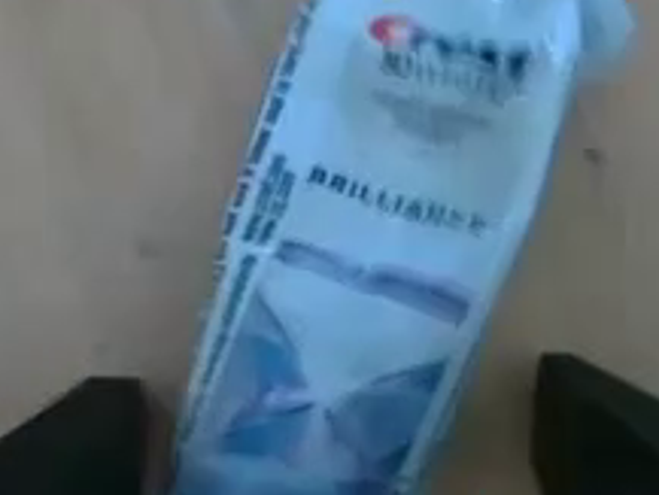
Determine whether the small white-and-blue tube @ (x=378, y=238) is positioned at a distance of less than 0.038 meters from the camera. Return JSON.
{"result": false}
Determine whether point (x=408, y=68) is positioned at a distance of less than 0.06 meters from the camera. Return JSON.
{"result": false}
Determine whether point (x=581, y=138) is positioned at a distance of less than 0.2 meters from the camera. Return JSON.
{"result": true}
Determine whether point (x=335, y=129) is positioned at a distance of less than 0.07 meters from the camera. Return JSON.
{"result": false}
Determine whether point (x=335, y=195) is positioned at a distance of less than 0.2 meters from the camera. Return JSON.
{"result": true}
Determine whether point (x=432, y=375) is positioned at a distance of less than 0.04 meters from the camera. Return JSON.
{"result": false}
